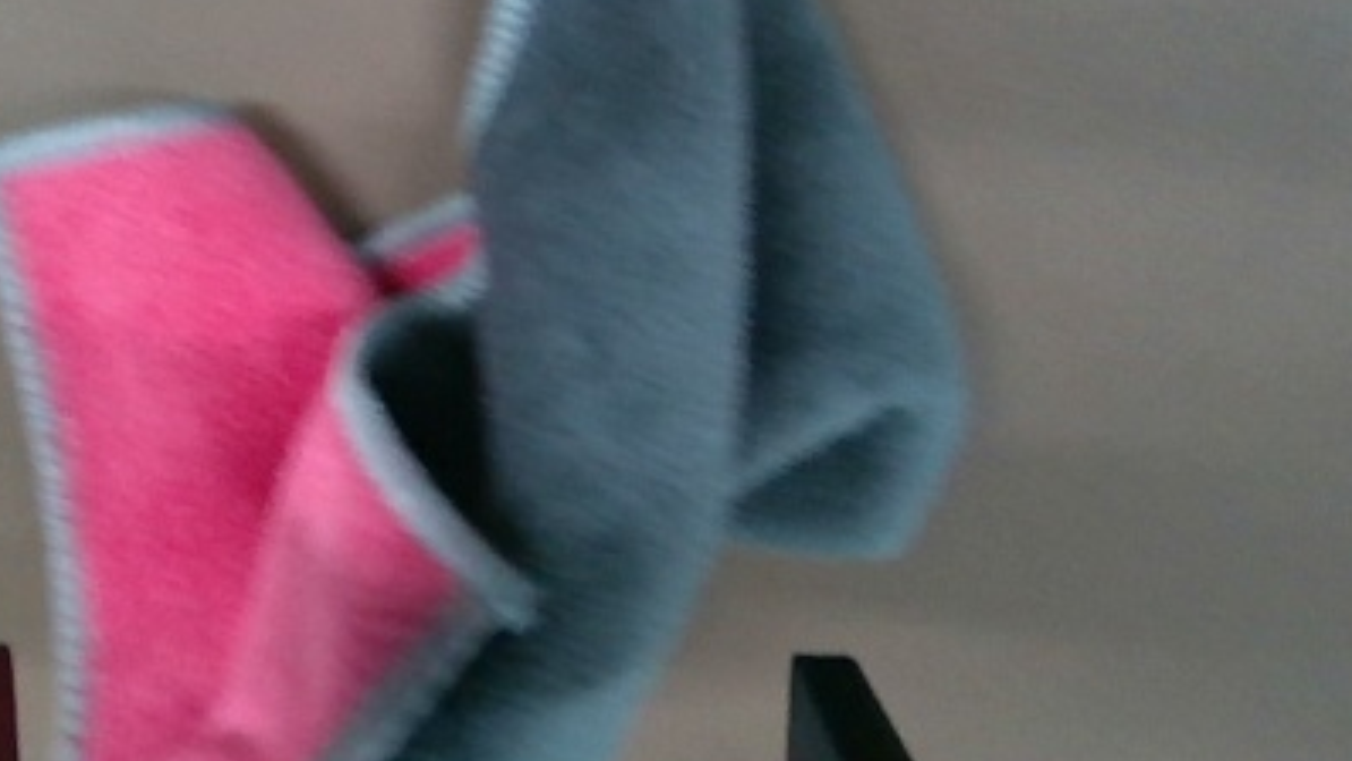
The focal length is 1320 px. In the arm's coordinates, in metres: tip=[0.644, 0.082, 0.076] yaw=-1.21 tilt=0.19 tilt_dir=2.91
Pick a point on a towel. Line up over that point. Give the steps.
Towel: pixel (399, 504)
Spot straight below the gripper: (415, 680)
Offset right in the image ≈ -0.004 m
Offset up in the image ≈ 0.018 m
Image right, in the arm's axes = (cos(yaw), sin(yaw)) = (cos(-1.21), sin(-1.21)) = (0.353, -0.936)
Image up, in the arm's axes = (-sin(yaw), cos(yaw)) = (0.936, 0.353)
Move = offset right × image right + offset up × image up = -0.004 × (0.353, -0.936) + 0.018 × (0.936, 0.353) = (0.015, 0.010) m
New position = tip + move = (0.644, 0.082) + (0.015, 0.010) = (0.659, 0.092) m
Length of the move = √(0.015² + 0.010²) = 0.018 m
Already lined up (within 0.02 m)? 0.018 < 0.02, so yes
